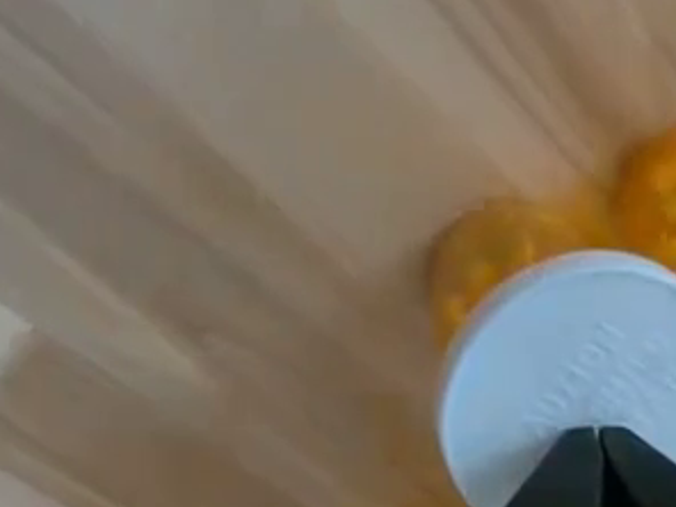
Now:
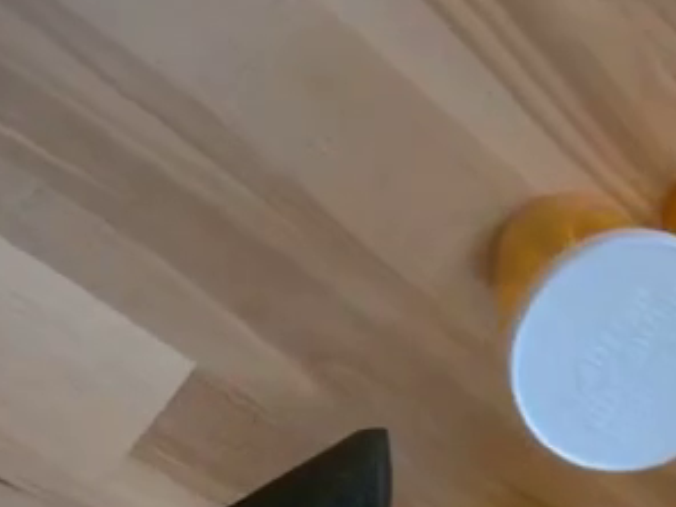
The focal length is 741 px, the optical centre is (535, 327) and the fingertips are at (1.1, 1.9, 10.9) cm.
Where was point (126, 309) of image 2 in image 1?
out of view
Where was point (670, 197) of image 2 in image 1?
[630, 157]
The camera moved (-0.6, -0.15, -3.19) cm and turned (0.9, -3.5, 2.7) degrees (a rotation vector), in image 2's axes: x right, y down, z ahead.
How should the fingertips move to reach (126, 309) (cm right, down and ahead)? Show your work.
In image 1: out of view, so can't triangulate
Depth by eye ≈ 18.4 cm
Right of the camera ≈ -10.3 cm
Down from the camera ≈ -0.5 cm
From the fingertips = (right, down, depth) - fingertips = (-10.3, -0.5, 18.4) - (1.1, 1.9, 10.9) = (-11.4, -2.4, 7.5) cm
Between the fingers? no
